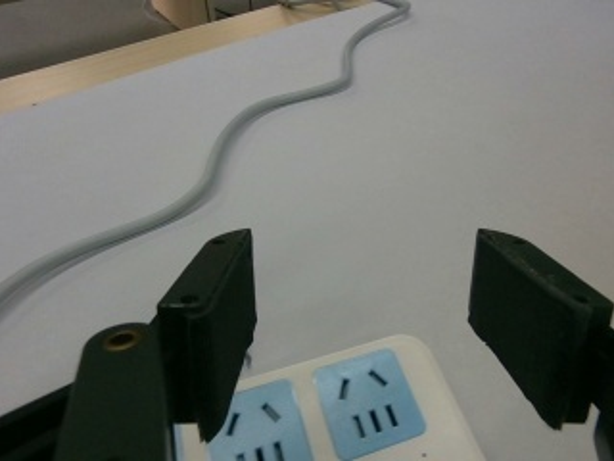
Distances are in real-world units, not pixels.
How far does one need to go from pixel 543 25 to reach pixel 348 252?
39.4 cm

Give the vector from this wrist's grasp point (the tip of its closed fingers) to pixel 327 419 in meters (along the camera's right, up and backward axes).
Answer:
(-0.009, -0.061, -0.037)

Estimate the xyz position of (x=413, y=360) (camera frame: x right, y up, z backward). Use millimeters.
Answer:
(43, -52, -165)

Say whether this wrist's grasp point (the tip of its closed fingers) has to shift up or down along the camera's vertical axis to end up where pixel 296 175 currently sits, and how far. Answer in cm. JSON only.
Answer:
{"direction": "up", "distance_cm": 4.4}

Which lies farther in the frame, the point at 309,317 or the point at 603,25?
the point at 603,25

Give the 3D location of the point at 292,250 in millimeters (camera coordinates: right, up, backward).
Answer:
(-8, -12, -241)

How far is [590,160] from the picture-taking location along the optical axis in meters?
0.294

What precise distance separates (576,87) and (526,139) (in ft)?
0.353

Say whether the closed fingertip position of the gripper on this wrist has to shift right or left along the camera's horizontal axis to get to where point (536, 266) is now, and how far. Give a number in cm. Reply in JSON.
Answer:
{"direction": "right", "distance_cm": 3.0}

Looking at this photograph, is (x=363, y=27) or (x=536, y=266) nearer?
(x=536, y=266)

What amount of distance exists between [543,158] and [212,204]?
238 mm

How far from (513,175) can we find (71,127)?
32.2 cm

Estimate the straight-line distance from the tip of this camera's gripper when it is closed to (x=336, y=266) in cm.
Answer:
12.2

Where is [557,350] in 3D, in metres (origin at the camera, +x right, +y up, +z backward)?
(0.045, -0.022, -0.072)

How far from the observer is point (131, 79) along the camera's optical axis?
36.0 centimetres

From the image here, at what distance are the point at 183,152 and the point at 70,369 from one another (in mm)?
157

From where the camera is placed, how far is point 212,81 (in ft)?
1.177

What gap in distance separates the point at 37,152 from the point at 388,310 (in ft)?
0.858

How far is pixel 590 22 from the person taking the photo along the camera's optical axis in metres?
0.453

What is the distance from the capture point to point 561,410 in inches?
2.83

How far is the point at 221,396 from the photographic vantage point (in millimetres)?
77

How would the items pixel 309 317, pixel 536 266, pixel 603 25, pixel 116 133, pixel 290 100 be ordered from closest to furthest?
pixel 536 266 < pixel 309 317 < pixel 116 133 < pixel 290 100 < pixel 603 25

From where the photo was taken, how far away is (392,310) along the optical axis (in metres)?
0.215

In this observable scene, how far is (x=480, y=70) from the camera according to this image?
0.378 m

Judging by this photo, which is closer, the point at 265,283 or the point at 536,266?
the point at 536,266

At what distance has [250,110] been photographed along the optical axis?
1.081 feet

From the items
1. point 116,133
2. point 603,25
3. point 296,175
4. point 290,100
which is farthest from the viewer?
point 603,25
